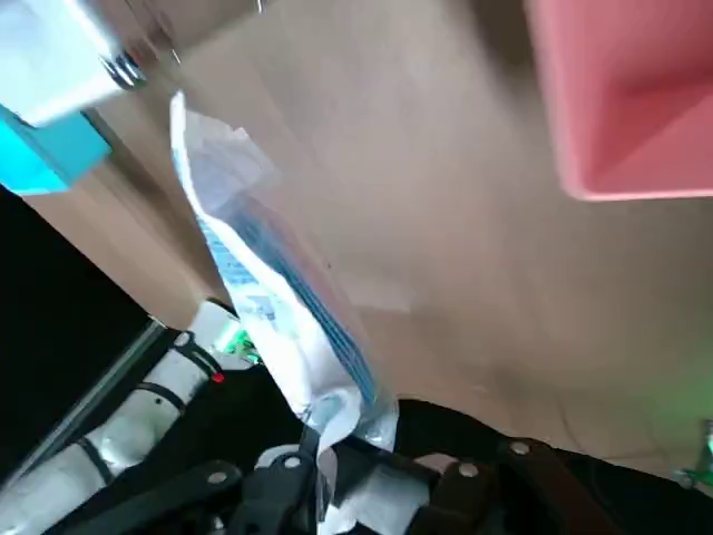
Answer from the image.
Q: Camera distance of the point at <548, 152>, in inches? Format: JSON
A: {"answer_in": 13.3}
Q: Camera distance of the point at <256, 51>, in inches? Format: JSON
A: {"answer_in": 16.2}
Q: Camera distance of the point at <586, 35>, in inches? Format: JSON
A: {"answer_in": 8.8}
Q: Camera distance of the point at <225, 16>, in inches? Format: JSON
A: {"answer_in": 12.8}
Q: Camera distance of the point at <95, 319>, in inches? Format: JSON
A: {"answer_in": 56.7}
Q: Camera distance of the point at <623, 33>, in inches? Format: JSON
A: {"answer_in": 9.9}
